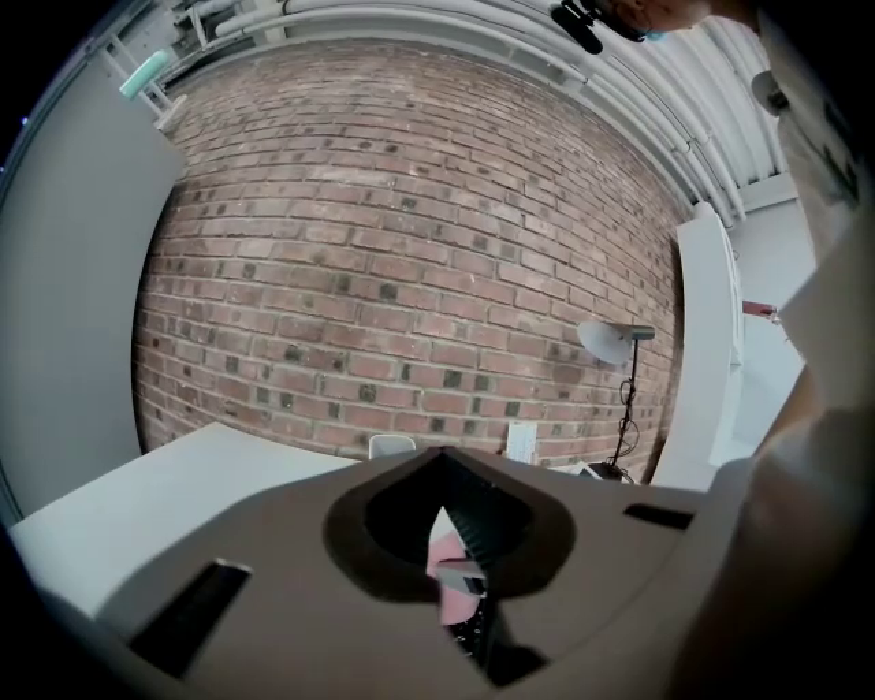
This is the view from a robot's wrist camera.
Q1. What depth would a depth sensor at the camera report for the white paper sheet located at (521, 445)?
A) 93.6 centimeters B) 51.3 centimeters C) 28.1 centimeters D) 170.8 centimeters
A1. B

